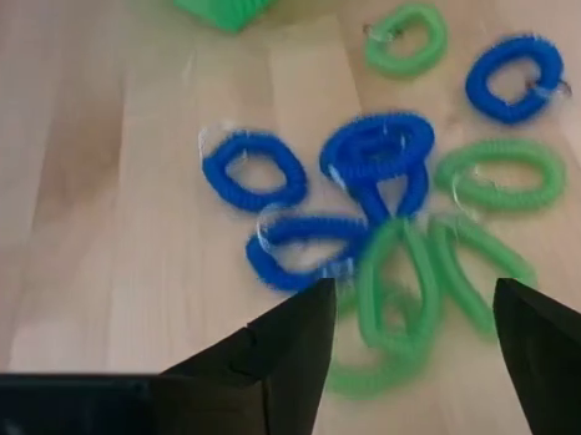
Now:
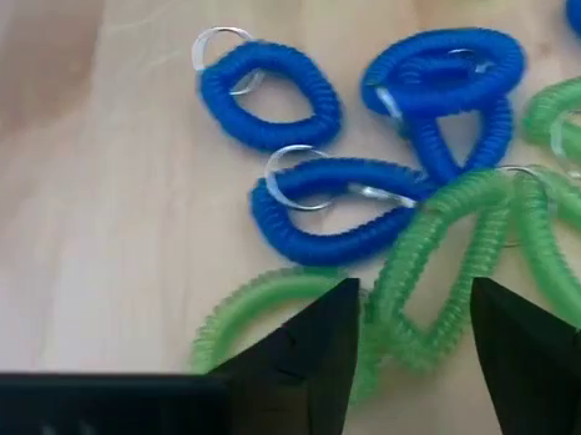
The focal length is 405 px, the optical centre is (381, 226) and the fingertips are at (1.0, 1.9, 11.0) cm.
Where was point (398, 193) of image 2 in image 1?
[349, 237]
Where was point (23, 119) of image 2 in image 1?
[71, 198]
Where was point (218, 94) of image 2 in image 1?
[216, 172]
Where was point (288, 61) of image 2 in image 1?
[266, 144]
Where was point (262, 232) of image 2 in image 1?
[256, 272]
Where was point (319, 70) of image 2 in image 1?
[289, 149]
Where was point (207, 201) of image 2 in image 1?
[215, 251]
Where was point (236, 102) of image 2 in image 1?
[229, 177]
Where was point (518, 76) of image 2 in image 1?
[429, 148]
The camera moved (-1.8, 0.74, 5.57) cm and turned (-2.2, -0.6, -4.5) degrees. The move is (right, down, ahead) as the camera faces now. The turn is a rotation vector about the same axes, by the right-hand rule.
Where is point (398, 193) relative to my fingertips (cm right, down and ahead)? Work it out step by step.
Match in image 1: (349, 237)
Lens distortion: small
Corrected for the turn = (349, 237) rotated by (2.2, 0.6, 4.5) degrees = (353, 219)
Disparity in x = 353 - 398 = -45 px
Pixels from centre = 353 - 381 = -28 px
Depth = (focal length · move right - pixels from centre · move ahead) / disparity = (405 · (-1.8) - (-28) · 5.57) / (-45) = (-729 - (-155.96)) / (-45) = -573.04 / (-45) = 12.7 cm
Right of the camera = (x - centre x) · depth / focal length = (398 - 381) · 12.7 / 405 = 0.5 cm
Down from the camera = (y - centre y) · depth / focal length = (193 - 226) · 12.7 / 405 = -1.0 cm
From the fingertips = (right, down, depth) - fingertips = (0.5, -1.0, 12.7) - (1.0, 1.9, 11.0) = (-0.5, -2.9, 1.7) cm
Between the fingers? no
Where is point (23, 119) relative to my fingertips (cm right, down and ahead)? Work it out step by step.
Match in image 1: (71, 198)
Lens distortion: small
Corrected for the turn = (71, 198) rotated by (2.2, 0.6, 4.5) degrees = (80, 159)
Disparity in x = 80 - 23 = 57 px
Pixels from centre = 80 - 381 = -301 px
Depth = (focal length · move right - pixels from centre · move ahead) / disparity = (405 · (-1.8) - (-301) · 5.57) / 57 = (-729 - (-1676.57)) / 57 = 947.57 / 57 = 16.6 cm
Right of the camera ≈ -14.9 cm
Down from the camera ≈ -4.5 cm
From the fingertips = (right, down, depth) - fingertips = (-14.9, -4.5, 16.6) - (1.0, 1.9, 11.0) = (-15.9, -6.4, 5.6) cm
Between the fingers? no
